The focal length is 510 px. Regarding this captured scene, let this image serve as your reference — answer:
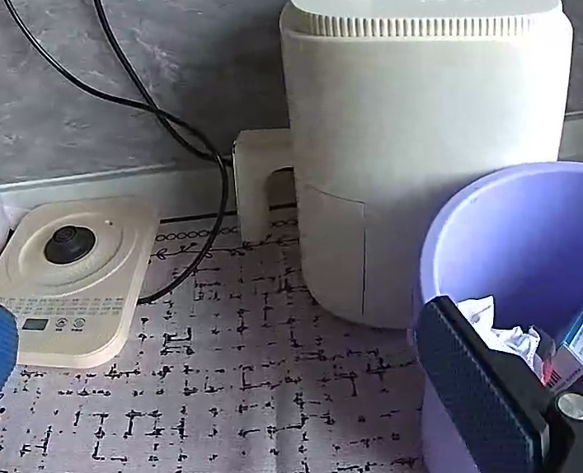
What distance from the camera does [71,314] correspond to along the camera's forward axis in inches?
16.43

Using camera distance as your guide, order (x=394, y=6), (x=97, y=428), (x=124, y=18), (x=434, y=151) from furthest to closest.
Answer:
(x=124, y=18) → (x=97, y=428) → (x=434, y=151) → (x=394, y=6)

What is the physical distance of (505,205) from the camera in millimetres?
292

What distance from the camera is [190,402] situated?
14.91 inches

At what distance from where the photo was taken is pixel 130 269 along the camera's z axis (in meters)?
0.458

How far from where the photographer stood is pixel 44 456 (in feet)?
1.106

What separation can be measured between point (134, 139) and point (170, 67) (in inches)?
3.77

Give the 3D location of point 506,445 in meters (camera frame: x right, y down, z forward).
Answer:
(0.039, 0.038, 0.080)

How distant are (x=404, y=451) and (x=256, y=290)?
205 mm

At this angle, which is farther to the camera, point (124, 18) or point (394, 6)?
point (124, 18)

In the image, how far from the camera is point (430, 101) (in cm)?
27.5

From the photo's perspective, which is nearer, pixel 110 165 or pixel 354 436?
pixel 354 436

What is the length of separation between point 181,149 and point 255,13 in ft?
0.563

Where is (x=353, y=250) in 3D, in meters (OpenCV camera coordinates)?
(0.044, 0.010, 0.359)

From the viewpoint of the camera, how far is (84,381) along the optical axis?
39.4 cm

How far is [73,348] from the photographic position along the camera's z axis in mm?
386

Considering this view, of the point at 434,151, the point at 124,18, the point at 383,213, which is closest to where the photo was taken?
the point at 434,151

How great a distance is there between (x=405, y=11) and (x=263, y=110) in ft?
0.902

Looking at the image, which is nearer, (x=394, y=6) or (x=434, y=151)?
(x=394, y=6)

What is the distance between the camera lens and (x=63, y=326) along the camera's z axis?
15.97 inches

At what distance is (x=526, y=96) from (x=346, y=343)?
0.779 feet

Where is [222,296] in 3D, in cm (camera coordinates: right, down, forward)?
(-6.3, 5.6, 46.6)

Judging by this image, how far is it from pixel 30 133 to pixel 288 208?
0.306 metres
